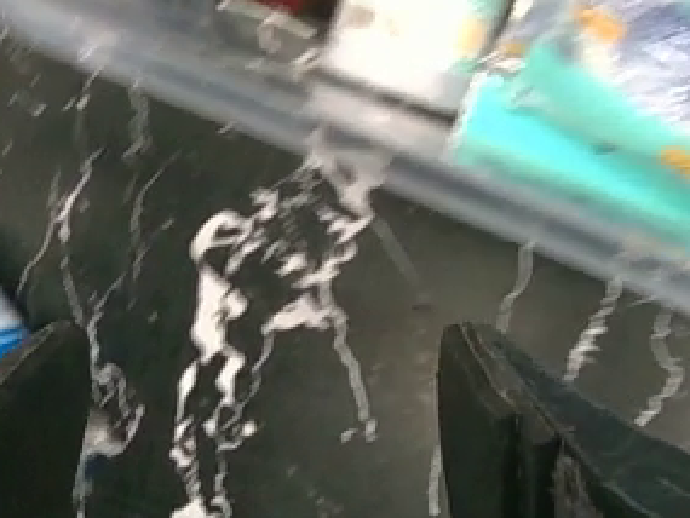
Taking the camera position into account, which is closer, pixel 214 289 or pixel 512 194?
pixel 512 194

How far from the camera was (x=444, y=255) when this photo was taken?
0.999ft

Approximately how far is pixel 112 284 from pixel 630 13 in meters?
0.193

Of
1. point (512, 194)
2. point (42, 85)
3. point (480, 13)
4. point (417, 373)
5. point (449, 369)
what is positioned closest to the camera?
point (449, 369)

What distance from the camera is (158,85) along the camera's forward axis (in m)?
0.196

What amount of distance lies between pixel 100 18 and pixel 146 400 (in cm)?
17.1

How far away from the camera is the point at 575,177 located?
258 mm

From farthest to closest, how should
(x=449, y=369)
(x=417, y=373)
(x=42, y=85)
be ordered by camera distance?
(x=42, y=85)
(x=417, y=373)
(x=449, y=369)

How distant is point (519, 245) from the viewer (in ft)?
0.978

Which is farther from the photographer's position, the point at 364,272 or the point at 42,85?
the point at 42,85

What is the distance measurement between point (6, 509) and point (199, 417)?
22.9 cm

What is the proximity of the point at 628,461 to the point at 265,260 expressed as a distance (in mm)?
237

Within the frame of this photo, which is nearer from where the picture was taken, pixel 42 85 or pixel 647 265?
pixel 647 265

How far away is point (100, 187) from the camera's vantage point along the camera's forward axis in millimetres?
332

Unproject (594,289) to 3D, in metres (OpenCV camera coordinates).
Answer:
(0.076, 0.009, 0.294)

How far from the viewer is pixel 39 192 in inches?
13.29

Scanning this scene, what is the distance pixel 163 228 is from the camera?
0.327 m

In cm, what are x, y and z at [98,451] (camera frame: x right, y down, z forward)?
(-9.0, 7.0, 34.5)

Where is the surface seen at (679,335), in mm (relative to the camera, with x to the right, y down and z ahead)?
(100, 23, 290)

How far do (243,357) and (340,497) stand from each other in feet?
0.188

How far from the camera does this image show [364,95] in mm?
264

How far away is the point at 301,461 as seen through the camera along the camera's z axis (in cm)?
32.5

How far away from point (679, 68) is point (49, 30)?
158 mm
